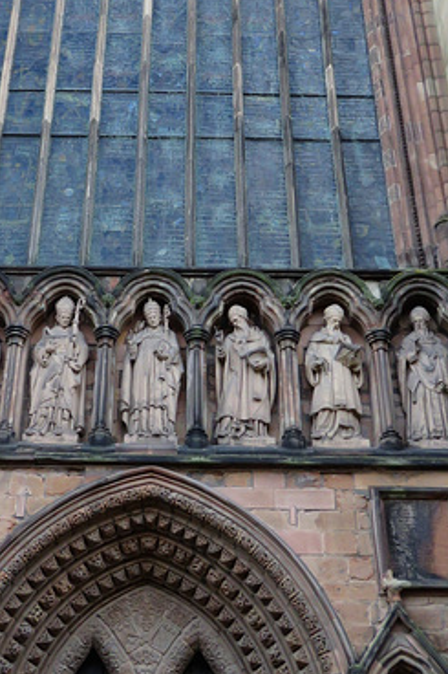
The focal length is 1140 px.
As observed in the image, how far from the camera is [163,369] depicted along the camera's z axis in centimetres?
850

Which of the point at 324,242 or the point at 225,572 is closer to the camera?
the point at 225,572

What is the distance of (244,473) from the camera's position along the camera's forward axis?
810 cm

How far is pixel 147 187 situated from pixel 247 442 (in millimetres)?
3091

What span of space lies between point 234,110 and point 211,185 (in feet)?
3.02

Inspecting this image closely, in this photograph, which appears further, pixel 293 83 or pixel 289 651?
pixel 293 83

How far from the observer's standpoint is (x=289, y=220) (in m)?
10.1

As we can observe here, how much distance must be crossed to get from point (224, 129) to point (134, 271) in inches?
97.6

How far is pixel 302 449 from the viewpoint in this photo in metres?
8.22

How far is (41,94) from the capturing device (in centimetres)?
1097

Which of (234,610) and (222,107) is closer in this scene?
(234,610)

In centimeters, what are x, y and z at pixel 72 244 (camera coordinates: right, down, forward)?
(-134, -81, 994)

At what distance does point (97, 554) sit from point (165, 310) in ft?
6.26

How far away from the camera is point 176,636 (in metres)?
8.18

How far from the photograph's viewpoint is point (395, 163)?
34.2ft

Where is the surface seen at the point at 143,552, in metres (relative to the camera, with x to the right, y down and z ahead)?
(-0.57, 1.50, 8.17)

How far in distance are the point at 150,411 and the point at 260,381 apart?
853 mm

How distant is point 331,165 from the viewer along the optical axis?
10.6 m

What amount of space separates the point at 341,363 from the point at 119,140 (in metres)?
3.48

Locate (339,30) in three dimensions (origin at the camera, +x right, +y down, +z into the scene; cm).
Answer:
(120, -317, 1159)

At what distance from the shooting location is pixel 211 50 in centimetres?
1138
